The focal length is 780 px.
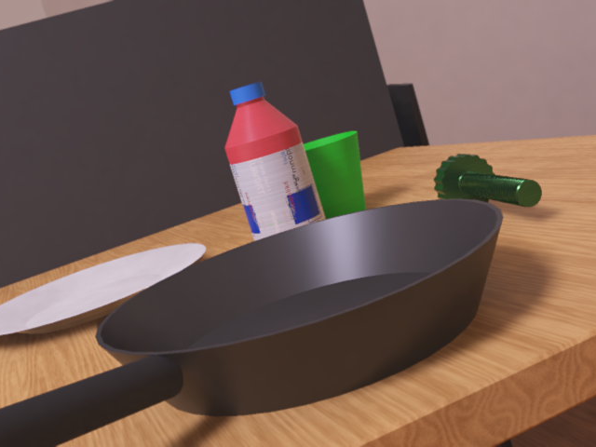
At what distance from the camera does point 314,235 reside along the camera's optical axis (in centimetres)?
56.5

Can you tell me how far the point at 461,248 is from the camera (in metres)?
0.480

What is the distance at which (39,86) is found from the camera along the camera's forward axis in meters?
1.057

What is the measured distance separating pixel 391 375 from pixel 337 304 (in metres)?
0.130

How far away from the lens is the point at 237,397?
0.368m

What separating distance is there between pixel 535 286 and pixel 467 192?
214 mm

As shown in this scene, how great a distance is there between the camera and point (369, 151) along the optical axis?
4.052 feet

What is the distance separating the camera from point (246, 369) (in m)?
0.352

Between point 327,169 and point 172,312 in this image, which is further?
point 327,169

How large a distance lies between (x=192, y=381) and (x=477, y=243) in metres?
0.190

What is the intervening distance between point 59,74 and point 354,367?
2.741 feet

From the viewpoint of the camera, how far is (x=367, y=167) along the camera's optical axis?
3.723ft

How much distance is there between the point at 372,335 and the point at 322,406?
42 millimetres

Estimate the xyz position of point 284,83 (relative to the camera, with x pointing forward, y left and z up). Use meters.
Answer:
(1.179, 0.020, 0.212)

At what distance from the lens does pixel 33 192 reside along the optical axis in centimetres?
106.3

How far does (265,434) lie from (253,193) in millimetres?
364

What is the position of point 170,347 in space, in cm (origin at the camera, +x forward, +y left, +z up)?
(49.2, 8.1, -7.9)

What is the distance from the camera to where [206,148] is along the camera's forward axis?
114.3 cm

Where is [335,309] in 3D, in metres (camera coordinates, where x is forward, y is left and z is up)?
(0.489, -0.024, -0.054)
